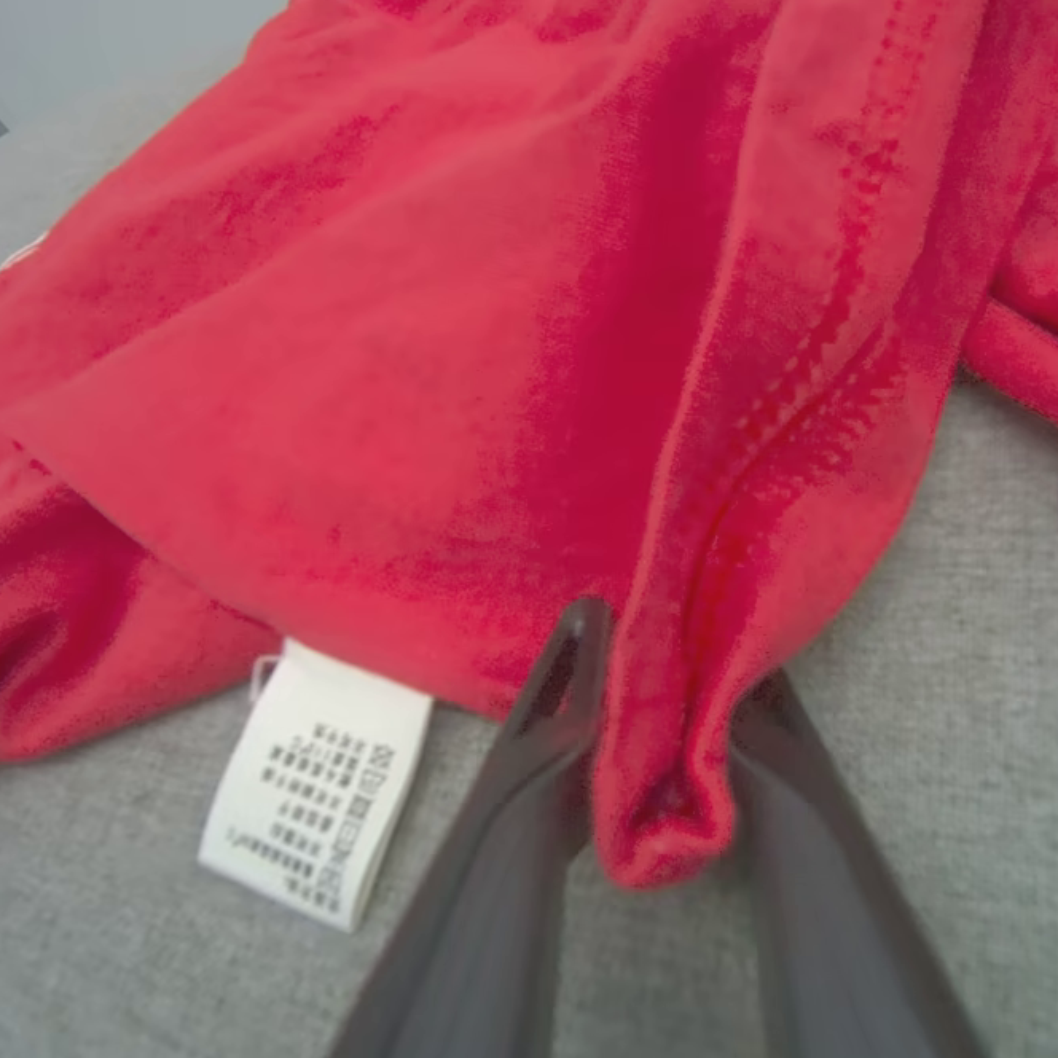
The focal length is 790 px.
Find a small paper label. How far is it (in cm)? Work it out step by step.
Pixel: (306, 805)
Endpoints: (271, 898), (362, 672)
Apparent span = √((362 - 271)² + (898 - 672)²) = 244 px
True span ≈ 3.1 cm
Distance = focal length · true span / apparent span = 790 · 3.1 / 244 = 10.0 cm
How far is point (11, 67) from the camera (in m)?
0.794
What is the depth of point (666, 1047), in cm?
8.0
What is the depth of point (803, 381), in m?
0.089
